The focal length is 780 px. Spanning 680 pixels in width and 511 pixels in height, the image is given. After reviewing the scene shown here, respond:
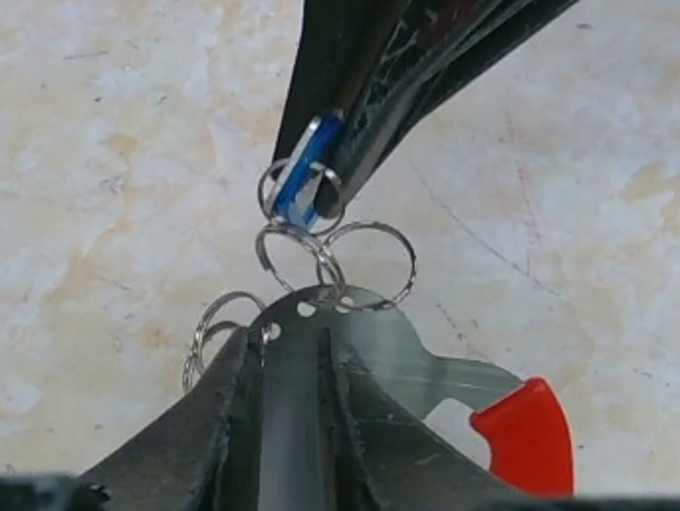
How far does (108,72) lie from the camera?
39.9cm

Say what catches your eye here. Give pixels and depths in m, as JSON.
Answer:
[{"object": "desk", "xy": [36, 167], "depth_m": 0.361}]

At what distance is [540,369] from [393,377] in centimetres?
13.2

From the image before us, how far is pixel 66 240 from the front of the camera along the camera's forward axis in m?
0.332

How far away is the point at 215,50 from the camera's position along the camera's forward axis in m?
0.406

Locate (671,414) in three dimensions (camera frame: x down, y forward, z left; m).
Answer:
(0.055, 0.272, -0.113)

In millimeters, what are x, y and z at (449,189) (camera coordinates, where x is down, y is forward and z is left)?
(-29, 338, -46)

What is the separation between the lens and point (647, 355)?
0.286 metres

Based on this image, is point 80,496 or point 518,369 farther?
point 518,369

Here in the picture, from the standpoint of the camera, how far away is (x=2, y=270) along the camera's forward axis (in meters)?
0.324

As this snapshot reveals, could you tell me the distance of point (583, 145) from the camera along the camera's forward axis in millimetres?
350

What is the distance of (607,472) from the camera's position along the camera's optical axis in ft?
0.856

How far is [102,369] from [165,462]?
0.729ft

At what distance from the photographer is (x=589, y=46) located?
0.390 m

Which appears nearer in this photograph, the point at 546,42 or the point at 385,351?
the point at 385,351

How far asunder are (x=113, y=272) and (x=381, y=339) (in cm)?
18.5

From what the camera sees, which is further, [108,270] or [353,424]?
[108,270]

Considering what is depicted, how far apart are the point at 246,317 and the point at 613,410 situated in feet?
0.451
